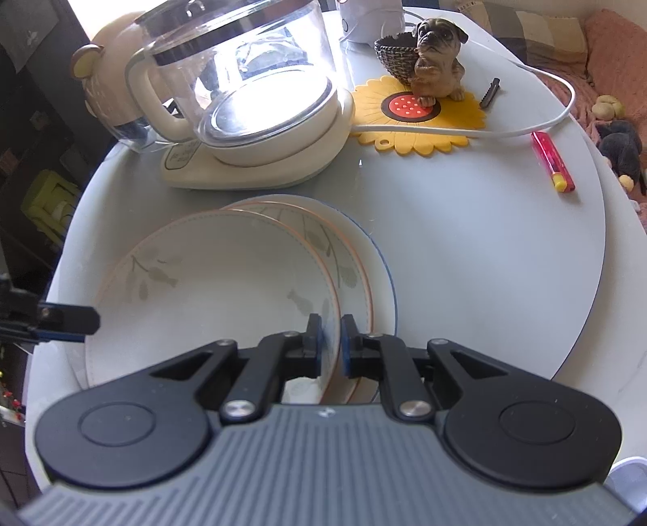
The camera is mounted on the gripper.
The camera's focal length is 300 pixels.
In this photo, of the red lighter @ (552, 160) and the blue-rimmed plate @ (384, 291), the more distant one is the red lighter.
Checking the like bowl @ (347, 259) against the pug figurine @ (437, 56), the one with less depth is the like bowl.
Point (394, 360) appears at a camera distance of 7.9 cm.
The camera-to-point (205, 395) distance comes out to 6.3 cm.
